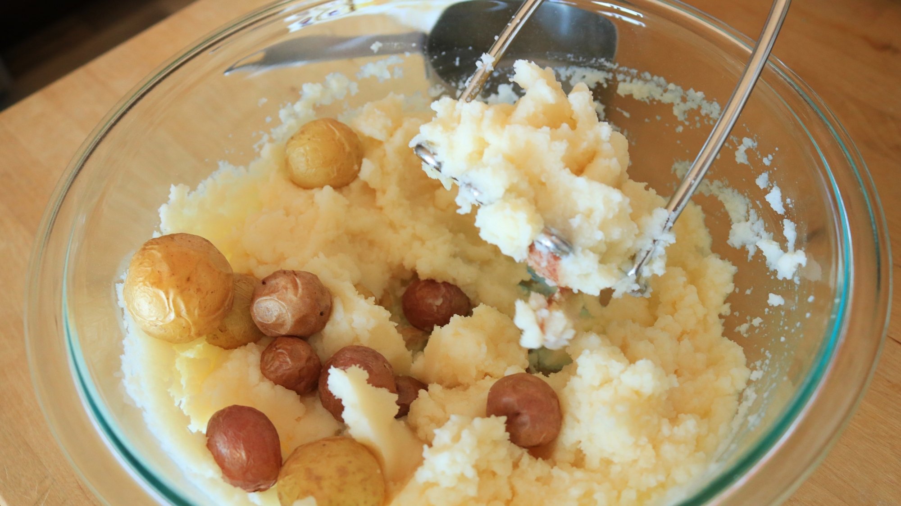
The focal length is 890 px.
the depth at the yellow skinned baby potato near [178, 287]? 292mm or so.
Do you know how wide the yellow skinned baby potato near [178, 287] is? roughly 36mm
What would you say the width of the red skinned baby potato near [244, 447] is? Around 21mm, I'd say.
What's the camera's distance to the red skinned baby potato near [244, 447]? It's about 272mm away.
